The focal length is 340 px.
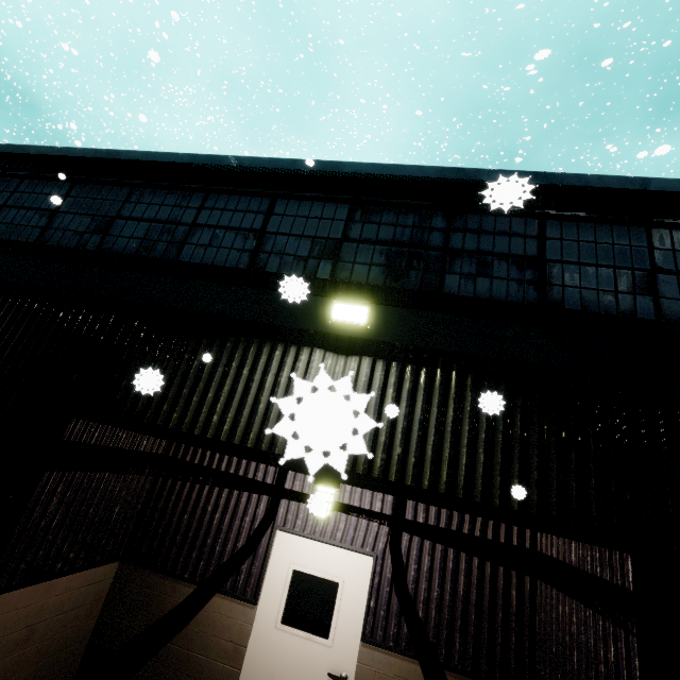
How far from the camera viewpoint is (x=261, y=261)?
16.1 feet

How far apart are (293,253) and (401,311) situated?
6.02 feet

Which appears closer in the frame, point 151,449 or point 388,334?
point 388,334

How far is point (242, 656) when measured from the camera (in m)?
4.65

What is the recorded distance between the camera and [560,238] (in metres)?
4.46

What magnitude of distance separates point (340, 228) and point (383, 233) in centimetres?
63

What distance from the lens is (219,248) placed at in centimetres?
512

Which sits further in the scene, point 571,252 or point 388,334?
point 571,252

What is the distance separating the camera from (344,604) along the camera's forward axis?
4.76m

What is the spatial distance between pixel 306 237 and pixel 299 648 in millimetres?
5720

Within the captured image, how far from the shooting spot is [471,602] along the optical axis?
4.57 metres

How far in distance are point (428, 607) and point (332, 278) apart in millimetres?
4645

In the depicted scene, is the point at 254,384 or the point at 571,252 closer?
the point at 254,384

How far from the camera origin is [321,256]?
15.8 ft

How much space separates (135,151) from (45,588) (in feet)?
21.2

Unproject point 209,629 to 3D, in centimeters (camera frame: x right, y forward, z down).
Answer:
(-184, 482, 410)

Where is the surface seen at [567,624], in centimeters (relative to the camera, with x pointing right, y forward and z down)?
(250, 373, 312)

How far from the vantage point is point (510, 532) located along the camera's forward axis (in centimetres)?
482

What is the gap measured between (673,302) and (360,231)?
3865mm

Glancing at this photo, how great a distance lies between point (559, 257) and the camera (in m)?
4.35

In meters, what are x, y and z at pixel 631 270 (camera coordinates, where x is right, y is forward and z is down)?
(3.57, 4.16, -0.85)
